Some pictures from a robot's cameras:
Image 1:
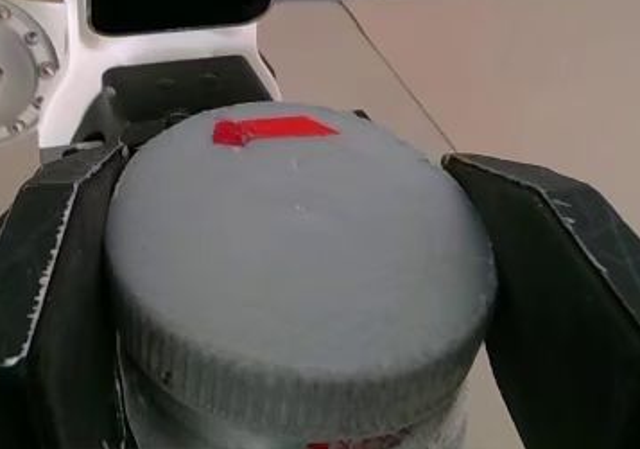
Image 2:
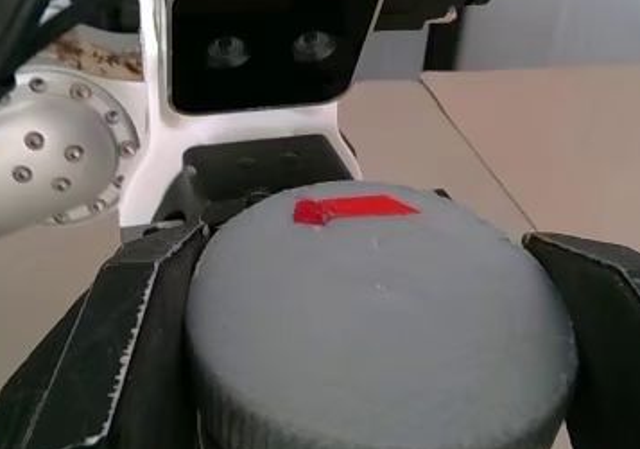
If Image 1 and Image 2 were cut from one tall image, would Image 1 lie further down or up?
down
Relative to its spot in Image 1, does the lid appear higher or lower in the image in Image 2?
lower
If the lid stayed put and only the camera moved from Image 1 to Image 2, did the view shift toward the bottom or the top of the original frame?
the top
